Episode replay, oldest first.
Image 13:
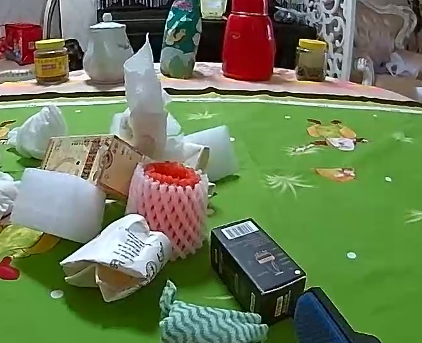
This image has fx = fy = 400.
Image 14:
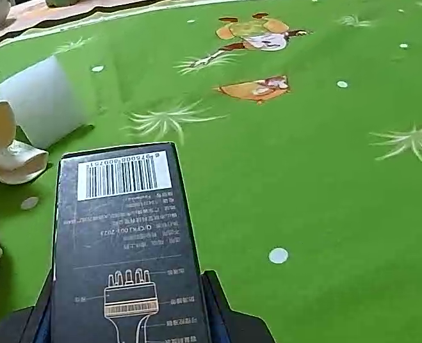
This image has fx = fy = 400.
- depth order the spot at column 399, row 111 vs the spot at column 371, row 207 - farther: The spot at column 399, row 111.
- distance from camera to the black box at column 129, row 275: 0.094 m.
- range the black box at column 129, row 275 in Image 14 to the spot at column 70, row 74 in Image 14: 0.356 m.
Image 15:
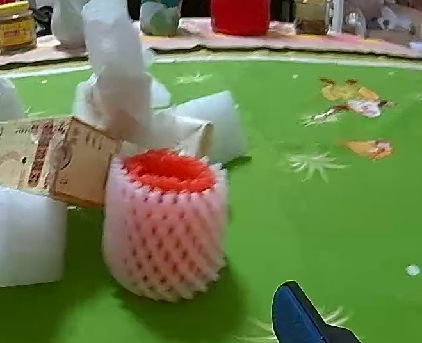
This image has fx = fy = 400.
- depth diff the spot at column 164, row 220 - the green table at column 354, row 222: -0.099 m.
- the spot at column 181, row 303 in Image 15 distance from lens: 0.225 m.
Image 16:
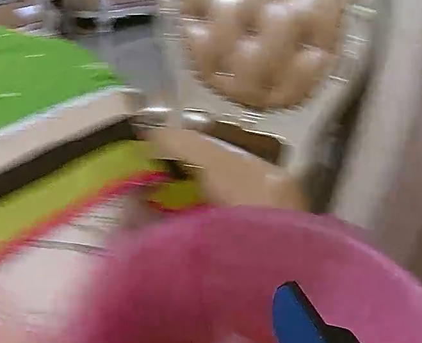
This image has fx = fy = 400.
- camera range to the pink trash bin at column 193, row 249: 0.266 m.
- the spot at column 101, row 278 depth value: 0.205 m.
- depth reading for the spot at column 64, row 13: 3.478 m.
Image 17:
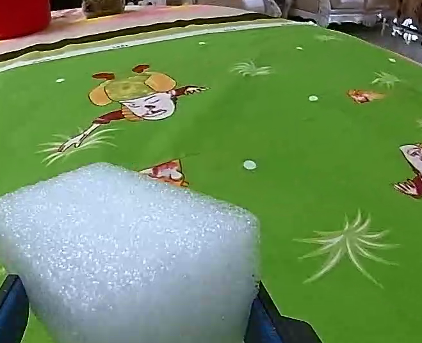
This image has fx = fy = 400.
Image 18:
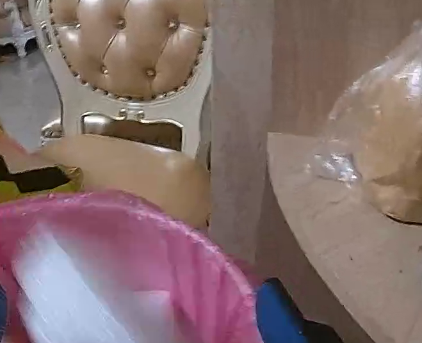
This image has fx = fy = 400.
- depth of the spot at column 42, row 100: 2.580 m.
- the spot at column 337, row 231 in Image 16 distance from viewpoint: 0.276 m.
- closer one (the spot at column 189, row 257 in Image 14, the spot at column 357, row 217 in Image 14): The spot at column 189, row 257 in Image 14.
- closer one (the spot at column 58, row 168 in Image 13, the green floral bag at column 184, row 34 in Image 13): The spot at column 58, row 168 in Image 13.
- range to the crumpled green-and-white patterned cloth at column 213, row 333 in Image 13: 0.232 m.
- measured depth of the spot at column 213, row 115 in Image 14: 0.306 m.
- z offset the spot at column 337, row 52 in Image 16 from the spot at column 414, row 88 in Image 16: 0.474 m.
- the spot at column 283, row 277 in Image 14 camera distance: 0.182 m.
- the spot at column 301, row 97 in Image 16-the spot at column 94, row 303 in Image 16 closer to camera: The spot at column 94, row 303 in Image 16.
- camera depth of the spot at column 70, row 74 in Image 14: 0.398 m.
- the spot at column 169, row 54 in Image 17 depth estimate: 0.510 m.
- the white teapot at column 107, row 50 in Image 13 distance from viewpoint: 0.864 m.
